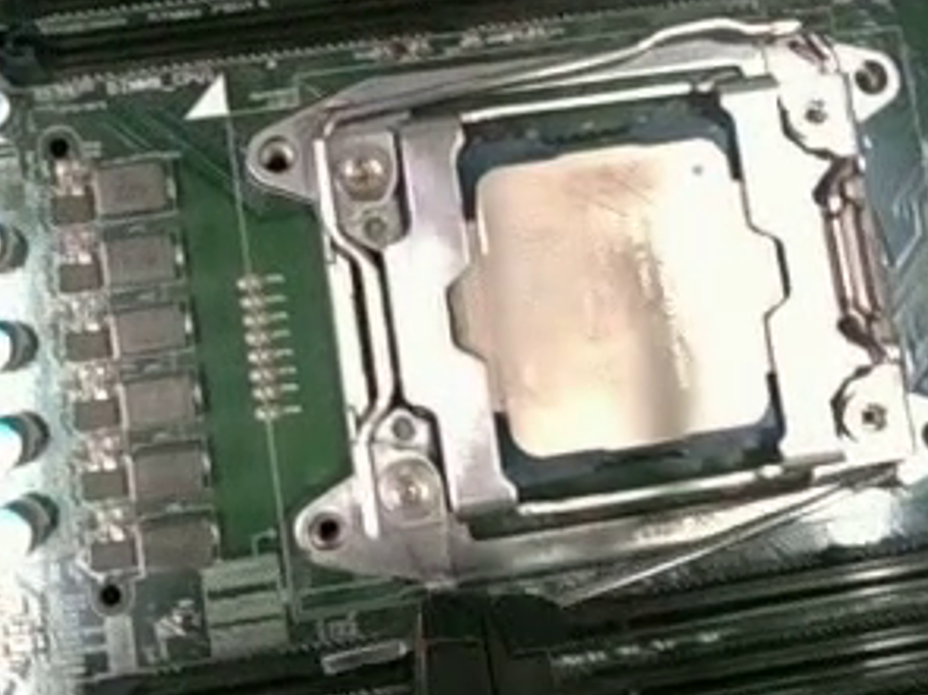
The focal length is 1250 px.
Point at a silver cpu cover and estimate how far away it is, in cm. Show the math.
Position in the image: (605, 262)
Opposite edges: (340, 346), (880, 253)
Span in pixels = √((880 − 340)² + (346 − 253)²) = 548 px
Real span ≈ 8.2 cm
Distance from the camera = focal length × real span / span in pixels = 1250 × 8.2 / 548 = 18.7 cm
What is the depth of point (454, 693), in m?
0.129
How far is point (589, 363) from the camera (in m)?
0.181
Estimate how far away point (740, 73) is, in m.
0.192
